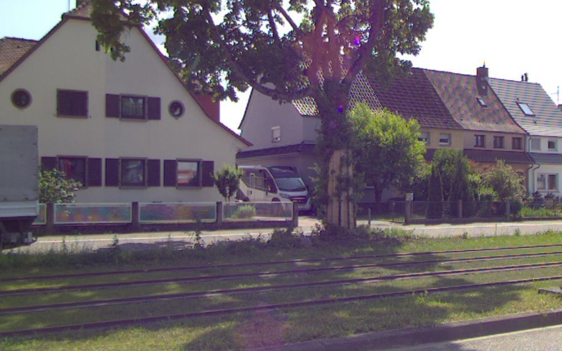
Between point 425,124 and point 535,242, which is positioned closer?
point 535,242

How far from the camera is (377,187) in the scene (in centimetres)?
3613

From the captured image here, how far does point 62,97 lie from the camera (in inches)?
1085

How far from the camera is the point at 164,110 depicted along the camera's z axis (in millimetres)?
29580

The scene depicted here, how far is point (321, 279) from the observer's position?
10.1 metres

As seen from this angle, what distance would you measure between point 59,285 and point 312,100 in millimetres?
10381

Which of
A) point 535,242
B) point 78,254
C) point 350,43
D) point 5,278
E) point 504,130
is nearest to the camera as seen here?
point 5,278

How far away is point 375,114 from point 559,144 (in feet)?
67.3

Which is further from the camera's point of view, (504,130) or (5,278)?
(504,130)

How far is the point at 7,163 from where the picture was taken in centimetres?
1376

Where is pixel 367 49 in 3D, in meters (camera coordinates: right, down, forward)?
(2.67, -3.69, 18.98)

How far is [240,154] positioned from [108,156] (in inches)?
636

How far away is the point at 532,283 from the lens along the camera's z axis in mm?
9186

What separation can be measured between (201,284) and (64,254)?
13.2 ft

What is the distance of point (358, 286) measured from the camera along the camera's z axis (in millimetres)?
9531

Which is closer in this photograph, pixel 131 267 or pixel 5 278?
pixel 5 278

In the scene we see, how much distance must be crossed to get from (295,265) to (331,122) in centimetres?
695

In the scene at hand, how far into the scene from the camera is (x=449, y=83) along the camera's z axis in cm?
4745

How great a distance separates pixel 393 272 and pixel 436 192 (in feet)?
63.9

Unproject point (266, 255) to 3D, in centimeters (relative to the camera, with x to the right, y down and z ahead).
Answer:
(-29, 166, 1360)

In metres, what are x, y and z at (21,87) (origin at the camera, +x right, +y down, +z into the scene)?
(-10.76, -3.53, 26.96)

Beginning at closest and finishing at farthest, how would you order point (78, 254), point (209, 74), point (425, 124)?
point (78, 254), point (209, 74), point (425, 124)

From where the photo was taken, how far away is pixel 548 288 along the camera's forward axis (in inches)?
326
